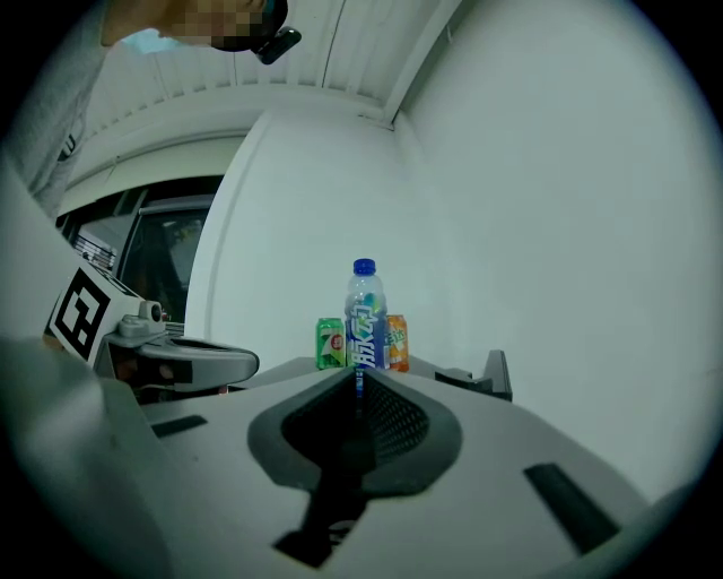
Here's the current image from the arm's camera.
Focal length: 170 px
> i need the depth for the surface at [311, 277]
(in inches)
25.0 inches.
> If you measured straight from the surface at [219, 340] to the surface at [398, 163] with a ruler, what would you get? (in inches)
52.3 inches.
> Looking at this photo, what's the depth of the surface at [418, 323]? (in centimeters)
71.2 centimeters.
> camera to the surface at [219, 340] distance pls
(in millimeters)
487 millimeters.
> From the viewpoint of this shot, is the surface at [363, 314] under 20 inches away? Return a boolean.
True
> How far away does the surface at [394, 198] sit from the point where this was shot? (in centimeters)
85.7 centimeters.
